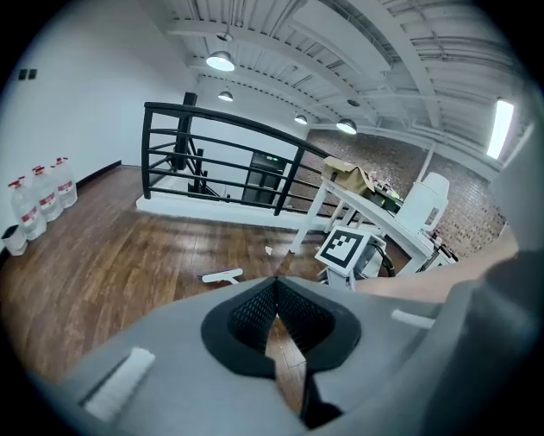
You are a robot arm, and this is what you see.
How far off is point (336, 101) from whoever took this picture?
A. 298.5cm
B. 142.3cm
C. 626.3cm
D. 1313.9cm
A.

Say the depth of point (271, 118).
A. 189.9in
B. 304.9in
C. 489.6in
A.

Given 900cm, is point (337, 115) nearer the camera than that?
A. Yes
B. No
A.

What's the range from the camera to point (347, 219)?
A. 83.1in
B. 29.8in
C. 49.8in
C.

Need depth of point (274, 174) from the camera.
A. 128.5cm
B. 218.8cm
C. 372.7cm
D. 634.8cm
A.

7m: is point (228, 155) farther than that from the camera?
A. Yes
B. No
B.

